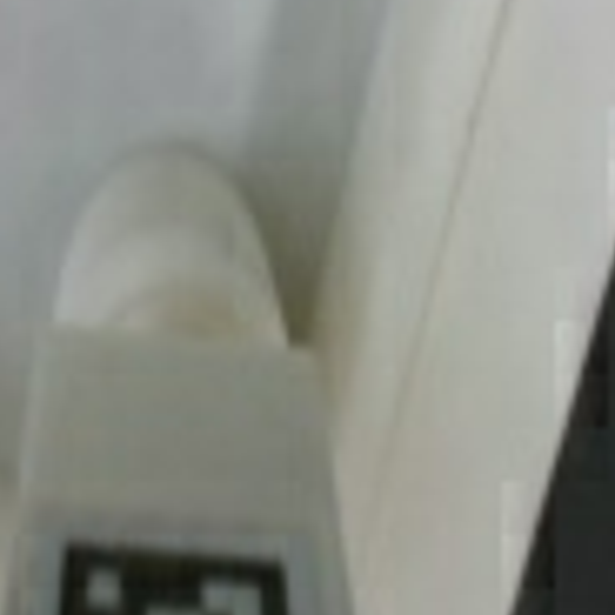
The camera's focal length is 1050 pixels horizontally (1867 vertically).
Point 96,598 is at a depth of 0.088 meters.
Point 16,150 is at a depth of 0.144 meters.
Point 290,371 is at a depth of 0.110 meters.
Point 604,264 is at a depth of 0.132 meters.
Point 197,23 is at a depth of 0.146 meters.
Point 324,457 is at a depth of 0.103 meters.
